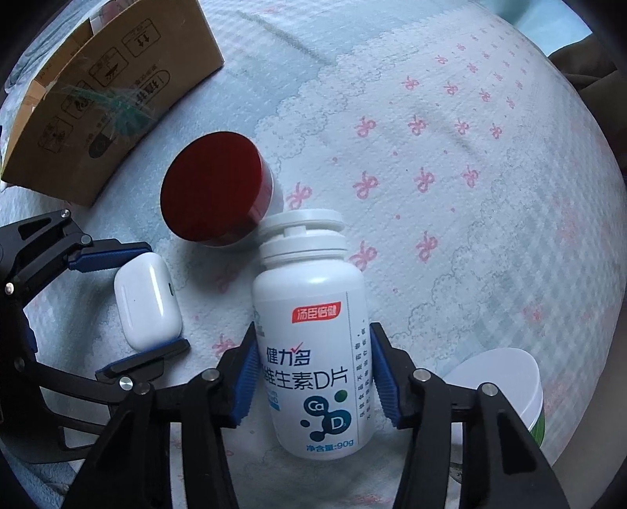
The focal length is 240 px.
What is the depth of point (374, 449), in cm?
11.2
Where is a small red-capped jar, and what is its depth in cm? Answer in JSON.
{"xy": [218, 188], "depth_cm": 8.6}
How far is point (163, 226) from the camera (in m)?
0.127
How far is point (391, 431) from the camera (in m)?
0.113
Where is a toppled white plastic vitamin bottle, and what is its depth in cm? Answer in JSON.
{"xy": [312, 325], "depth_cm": 7.7}
